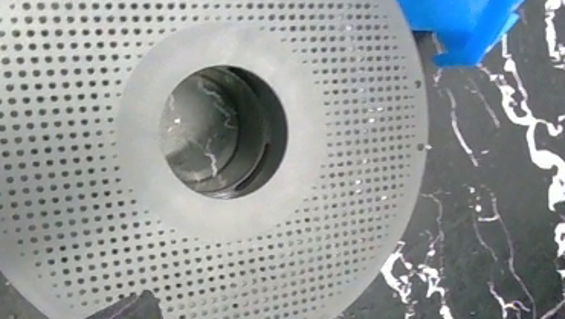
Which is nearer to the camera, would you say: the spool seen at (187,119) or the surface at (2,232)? surface at (2,232)
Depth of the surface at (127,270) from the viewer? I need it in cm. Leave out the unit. 26.7
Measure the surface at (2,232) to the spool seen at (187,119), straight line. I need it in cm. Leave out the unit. 11.5
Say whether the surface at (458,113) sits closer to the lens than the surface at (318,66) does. No.
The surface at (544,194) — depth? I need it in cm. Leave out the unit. 43.8
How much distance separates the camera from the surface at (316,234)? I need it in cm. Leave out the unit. 29.7
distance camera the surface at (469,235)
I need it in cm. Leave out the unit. 41.4
